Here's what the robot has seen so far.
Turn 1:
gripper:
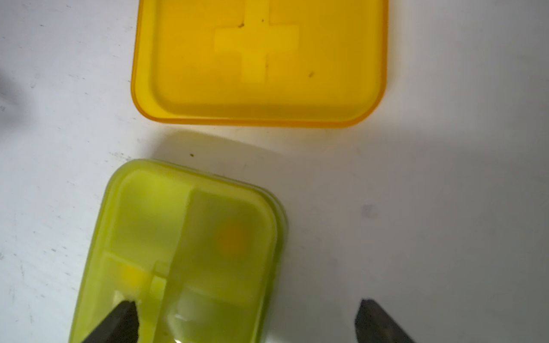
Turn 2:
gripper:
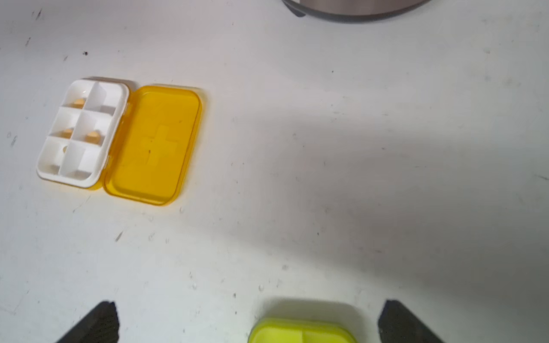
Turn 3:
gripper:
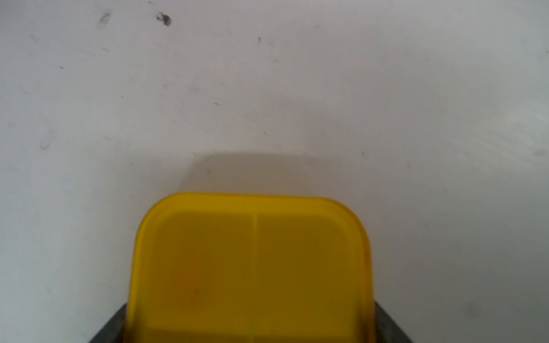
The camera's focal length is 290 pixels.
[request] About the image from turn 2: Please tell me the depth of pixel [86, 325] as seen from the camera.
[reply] 3.1 inches
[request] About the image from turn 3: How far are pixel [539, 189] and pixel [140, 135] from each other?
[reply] 6.1 inches
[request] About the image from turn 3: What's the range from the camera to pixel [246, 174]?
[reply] 4.3 inches
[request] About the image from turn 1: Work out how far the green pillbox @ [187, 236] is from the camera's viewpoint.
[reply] 4.1 inches
